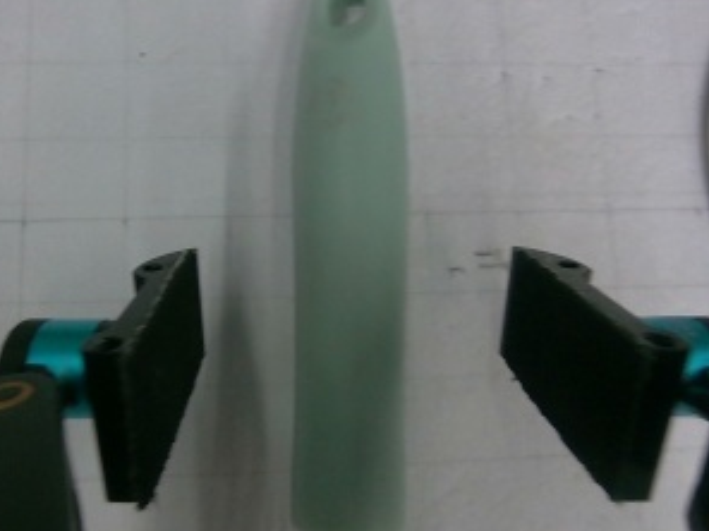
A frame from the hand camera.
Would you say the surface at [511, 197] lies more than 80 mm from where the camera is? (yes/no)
Yes
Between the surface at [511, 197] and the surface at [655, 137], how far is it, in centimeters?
4.1 cm
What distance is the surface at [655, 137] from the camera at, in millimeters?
139 mm
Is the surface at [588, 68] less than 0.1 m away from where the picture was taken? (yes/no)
No
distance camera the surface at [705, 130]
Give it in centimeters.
14.1 cm
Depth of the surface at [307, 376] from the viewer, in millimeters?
98 mm
